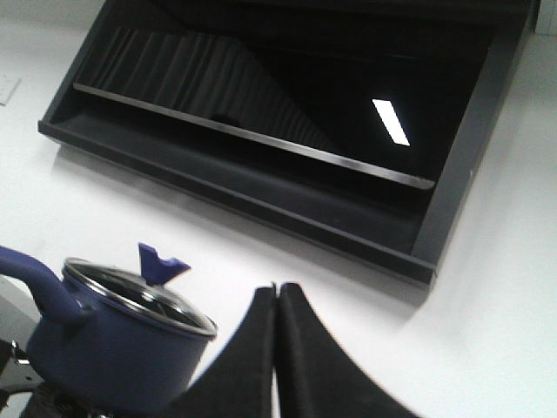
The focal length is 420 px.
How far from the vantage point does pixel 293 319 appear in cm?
9.4

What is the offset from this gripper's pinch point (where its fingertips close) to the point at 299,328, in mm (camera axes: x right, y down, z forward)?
(3, -5, -27)

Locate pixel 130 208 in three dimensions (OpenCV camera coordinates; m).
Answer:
(-0.314, 0.018, 0.889)

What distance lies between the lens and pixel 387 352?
0.61 metres

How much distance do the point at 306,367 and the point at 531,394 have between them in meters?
0.59

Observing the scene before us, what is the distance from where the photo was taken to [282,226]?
2.207ft

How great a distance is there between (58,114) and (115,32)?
0.787 feet

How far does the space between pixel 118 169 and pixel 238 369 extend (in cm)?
94.1

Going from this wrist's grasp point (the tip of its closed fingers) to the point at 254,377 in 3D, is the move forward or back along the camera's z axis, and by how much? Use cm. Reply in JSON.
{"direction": "back", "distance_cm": 4.4}

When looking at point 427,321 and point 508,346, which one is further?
point 427,321

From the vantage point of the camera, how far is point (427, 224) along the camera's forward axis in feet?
1.91

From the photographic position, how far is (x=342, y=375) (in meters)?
0.07

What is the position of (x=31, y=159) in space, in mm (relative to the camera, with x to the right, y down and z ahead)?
(-619, -99, 1063)

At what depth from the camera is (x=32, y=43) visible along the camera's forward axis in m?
1.25

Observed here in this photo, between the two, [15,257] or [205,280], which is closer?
[15,257]

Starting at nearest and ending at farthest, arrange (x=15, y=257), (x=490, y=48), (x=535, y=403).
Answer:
(x=15, y=257) → (x=535, y=403) → (x=490, y=48)

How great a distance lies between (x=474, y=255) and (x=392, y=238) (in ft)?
0.38

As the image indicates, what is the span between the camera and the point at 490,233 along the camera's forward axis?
611mm

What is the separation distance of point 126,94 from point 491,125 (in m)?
0.73

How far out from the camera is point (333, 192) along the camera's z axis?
2.242 feet

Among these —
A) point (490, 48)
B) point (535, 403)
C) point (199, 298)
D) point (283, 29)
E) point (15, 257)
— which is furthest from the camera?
point (283, 29)

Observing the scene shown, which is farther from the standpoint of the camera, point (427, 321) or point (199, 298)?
point (199, 298)

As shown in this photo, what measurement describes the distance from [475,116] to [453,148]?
0.05m

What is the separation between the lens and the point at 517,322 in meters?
0.56

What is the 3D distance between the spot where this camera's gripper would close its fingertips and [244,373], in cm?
4.3

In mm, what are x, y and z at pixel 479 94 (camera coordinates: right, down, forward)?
(281, -149, 608)

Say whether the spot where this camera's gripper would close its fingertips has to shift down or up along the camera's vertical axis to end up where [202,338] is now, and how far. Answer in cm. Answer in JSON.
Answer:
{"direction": "down", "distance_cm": 10.7}
